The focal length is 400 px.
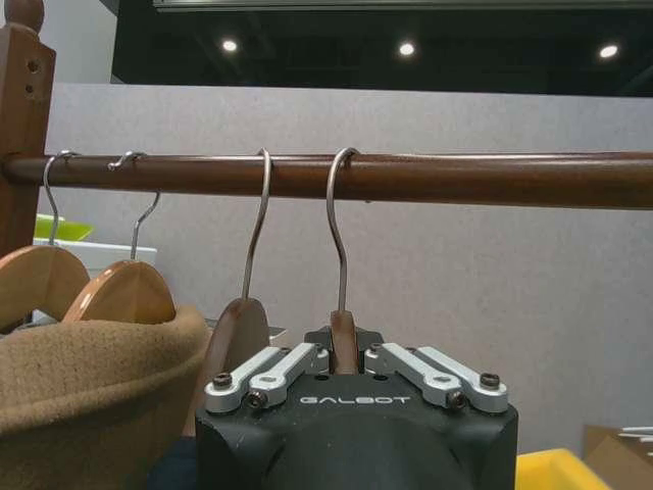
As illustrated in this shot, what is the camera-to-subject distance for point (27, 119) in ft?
1.01

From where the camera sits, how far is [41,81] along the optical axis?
1.042 ft

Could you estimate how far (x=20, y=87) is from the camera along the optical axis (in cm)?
30.4
